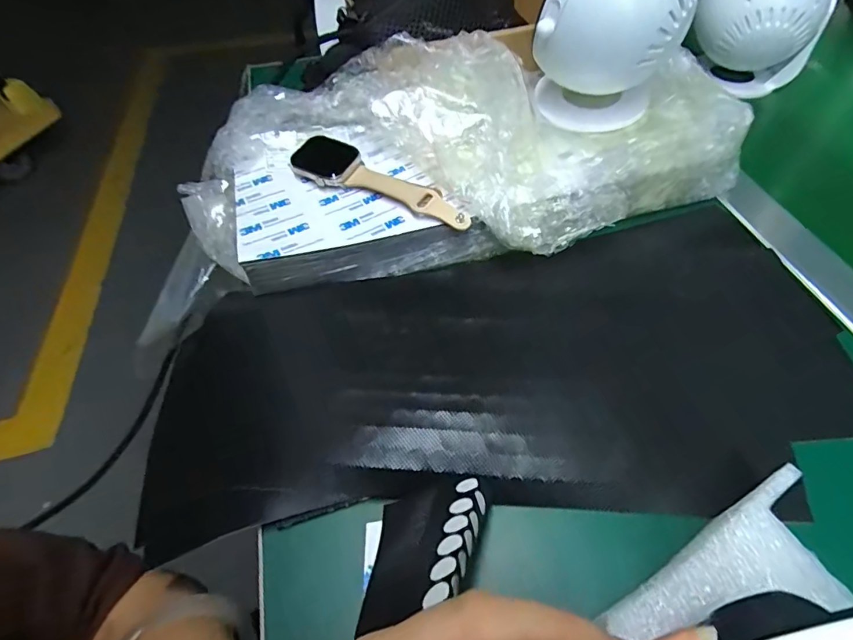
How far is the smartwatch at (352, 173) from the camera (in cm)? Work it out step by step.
Endpoints: (289, 157), (470, 217)
Physical size ≈ 12.4 cm
Size in the image = √((470 − 289)² + (217 − 157)²) = 191 px
Focal length ≈ 460 px
Distance from the camera = focal length × physical size / size in the image = 460 × 12.4 / 191 = 29.9 cm
